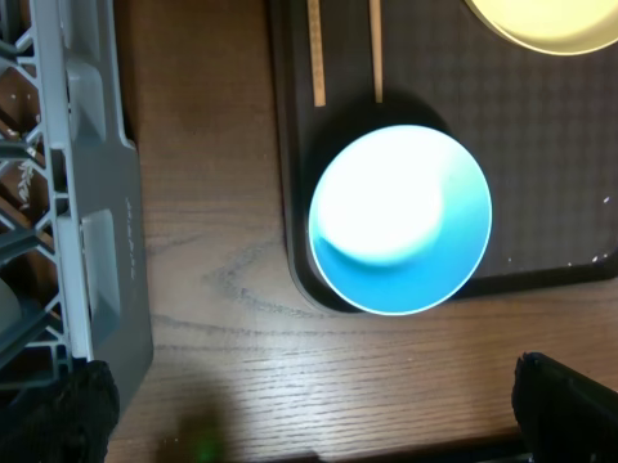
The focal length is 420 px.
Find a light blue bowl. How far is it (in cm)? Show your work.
Position in the image: (398, 287)
Edge pixels: (400, 126), (400, 314)
Size in pixels = 314 - 126 = 188 px
Real size ≈ 11.8 cm
Distance = focal length * real size / size in pixels = 420 * 11.8 / 188 = 26.4 cm
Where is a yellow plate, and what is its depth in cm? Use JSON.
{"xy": [555, 26], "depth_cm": 30.0}
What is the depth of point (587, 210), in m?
0.332
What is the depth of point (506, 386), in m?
0.350
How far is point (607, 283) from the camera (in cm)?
34.5
